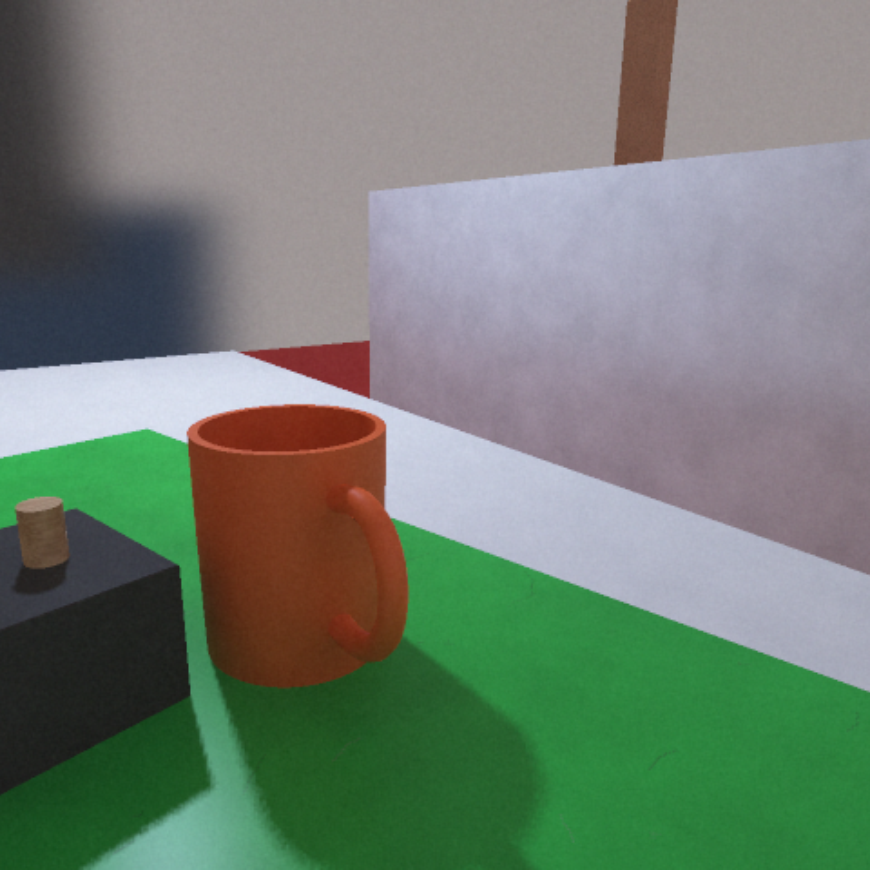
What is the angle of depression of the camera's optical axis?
15°
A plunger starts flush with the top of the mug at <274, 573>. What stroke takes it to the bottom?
3.3 inches
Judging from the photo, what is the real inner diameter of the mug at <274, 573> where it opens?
2.7 inches
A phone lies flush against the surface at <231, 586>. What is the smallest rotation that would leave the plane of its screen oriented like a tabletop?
89°
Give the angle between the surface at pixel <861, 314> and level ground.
90°
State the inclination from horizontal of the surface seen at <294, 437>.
89°
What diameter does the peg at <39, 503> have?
0.6 inches
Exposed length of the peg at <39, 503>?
0.8 inches
